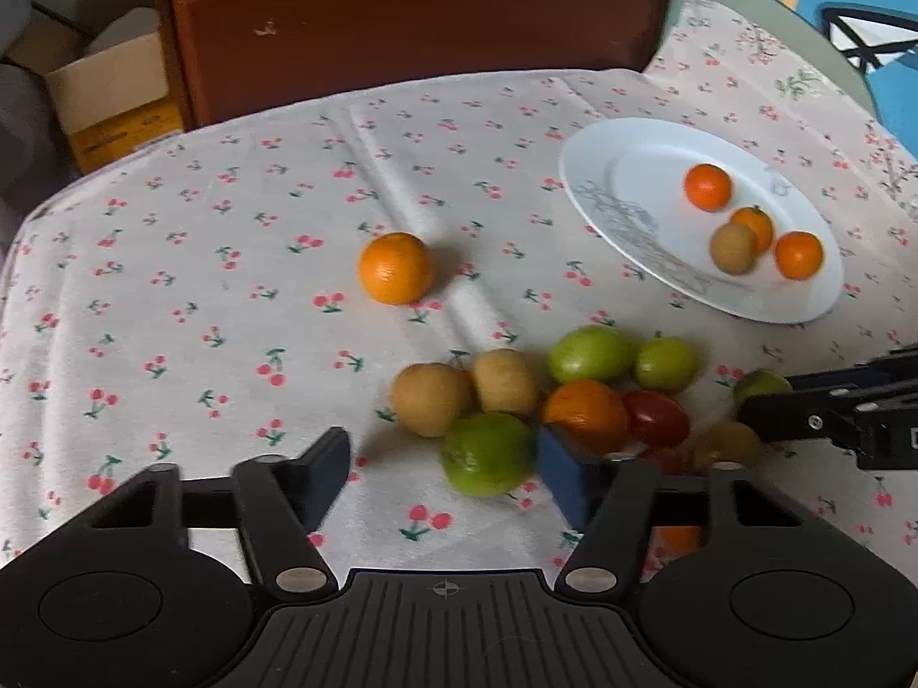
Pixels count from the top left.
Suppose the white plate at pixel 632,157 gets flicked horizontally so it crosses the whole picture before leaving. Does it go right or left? left
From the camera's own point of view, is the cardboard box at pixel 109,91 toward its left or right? left
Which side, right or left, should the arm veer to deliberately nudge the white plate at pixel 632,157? right
